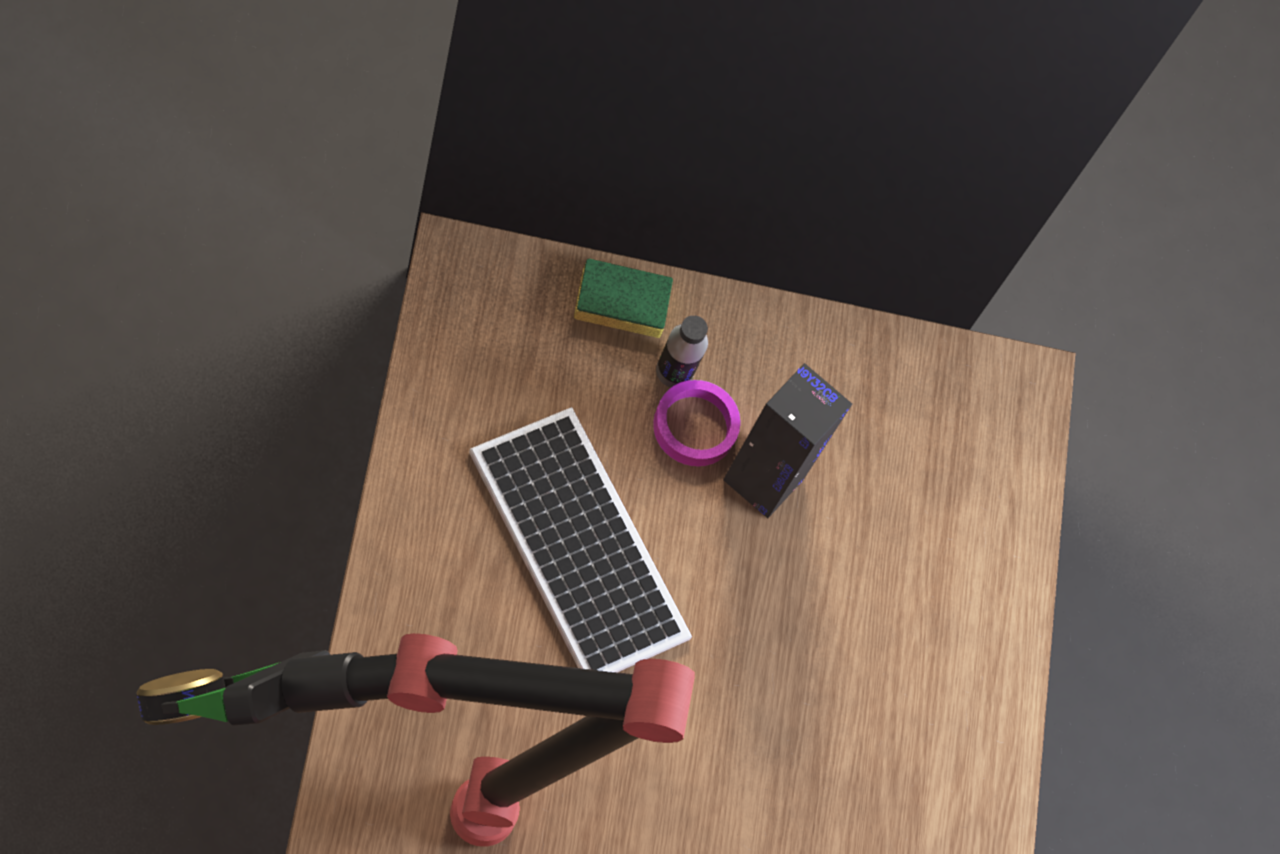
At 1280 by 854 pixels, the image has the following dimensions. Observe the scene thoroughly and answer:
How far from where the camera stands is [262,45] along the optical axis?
3.78 meters

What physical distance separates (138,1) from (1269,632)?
2.01 meters

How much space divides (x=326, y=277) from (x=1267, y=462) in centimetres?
150.0

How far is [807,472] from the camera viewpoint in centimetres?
276.0

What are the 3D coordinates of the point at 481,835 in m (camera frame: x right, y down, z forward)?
(-0.167, 0.429, 2.536)

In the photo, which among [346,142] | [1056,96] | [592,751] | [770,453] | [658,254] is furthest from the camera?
[346,142]

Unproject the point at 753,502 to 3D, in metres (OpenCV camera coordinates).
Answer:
(0.130, 0.086, 2.763)

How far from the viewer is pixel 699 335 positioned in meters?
2.71

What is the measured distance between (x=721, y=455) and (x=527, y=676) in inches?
26.00

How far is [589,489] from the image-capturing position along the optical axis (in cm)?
272.9

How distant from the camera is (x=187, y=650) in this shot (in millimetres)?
3394

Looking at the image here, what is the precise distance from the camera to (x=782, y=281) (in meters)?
3.50

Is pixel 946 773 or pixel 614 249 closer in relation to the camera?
pixel 946 773

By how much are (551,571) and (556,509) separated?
0.07m

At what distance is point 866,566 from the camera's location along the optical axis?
2767 mm

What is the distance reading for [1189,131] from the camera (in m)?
4.02
